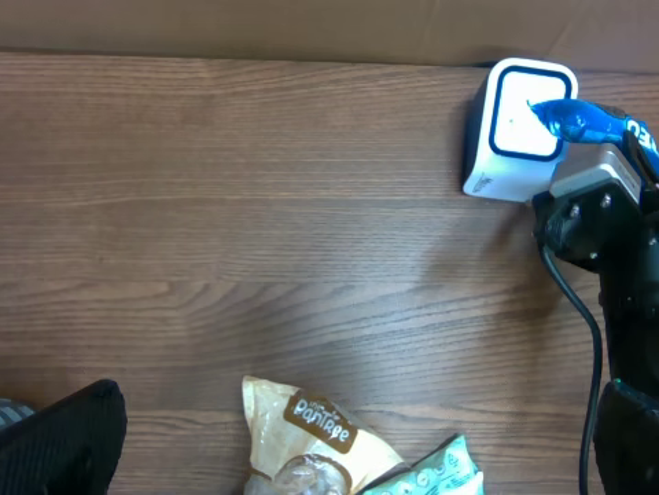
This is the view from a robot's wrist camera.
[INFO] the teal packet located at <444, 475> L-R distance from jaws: Right 0.082 m
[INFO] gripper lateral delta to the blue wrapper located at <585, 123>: Right 0.173 m
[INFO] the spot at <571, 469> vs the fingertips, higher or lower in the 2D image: Lower
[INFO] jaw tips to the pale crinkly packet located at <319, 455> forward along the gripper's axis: 0.193 m
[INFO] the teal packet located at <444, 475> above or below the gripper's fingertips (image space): Below
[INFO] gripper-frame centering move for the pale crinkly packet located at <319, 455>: Left 0.030 m, then down 0.254 m
